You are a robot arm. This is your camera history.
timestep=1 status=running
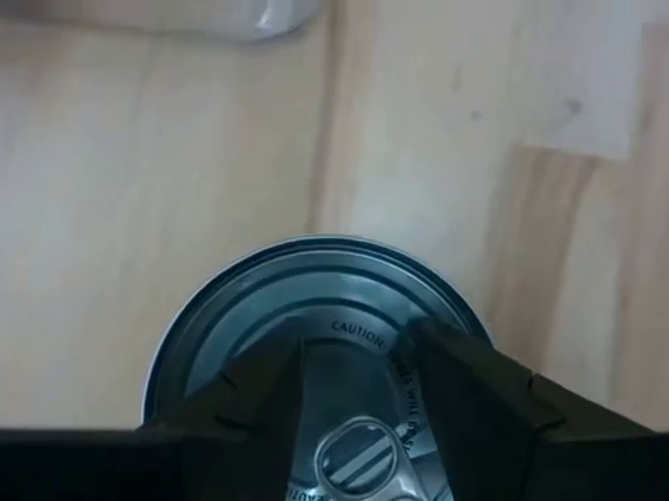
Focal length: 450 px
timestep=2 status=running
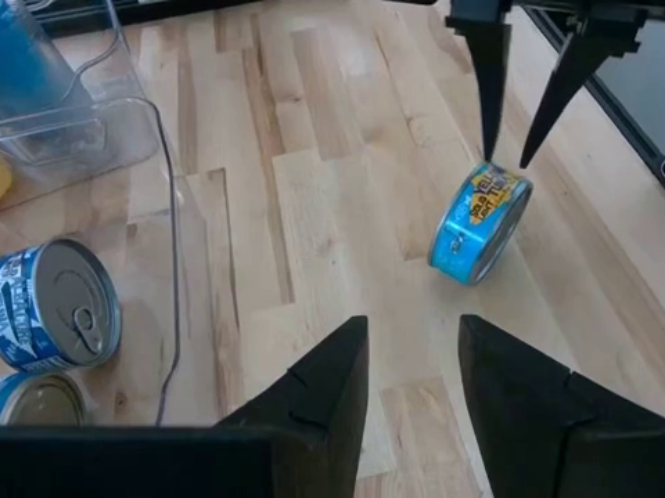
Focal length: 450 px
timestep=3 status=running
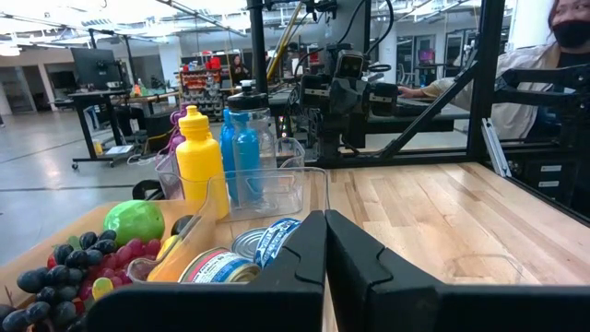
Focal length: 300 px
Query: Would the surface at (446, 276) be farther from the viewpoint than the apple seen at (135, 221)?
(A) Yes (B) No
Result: (B)
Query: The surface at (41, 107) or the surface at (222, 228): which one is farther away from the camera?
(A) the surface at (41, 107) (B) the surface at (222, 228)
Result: (A)
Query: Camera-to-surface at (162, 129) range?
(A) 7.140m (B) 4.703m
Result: (B)
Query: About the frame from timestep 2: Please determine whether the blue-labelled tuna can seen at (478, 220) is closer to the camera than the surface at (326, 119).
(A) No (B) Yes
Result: (B)
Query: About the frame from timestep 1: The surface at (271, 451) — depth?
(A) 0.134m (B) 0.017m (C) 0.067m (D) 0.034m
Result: (C)
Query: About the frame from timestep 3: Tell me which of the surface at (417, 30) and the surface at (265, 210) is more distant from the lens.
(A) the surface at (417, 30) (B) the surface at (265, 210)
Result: (A)
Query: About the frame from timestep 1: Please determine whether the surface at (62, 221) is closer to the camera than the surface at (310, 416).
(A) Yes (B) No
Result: (B)
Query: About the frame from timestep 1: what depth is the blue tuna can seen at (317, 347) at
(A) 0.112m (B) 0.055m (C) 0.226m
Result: (A)
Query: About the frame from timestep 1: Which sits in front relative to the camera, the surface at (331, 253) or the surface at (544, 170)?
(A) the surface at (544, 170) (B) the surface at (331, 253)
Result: (B)
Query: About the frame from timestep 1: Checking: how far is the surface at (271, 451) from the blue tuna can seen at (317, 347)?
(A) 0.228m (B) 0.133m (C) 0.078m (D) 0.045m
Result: (D)
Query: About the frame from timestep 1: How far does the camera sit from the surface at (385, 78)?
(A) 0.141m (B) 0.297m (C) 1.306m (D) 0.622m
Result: (A)
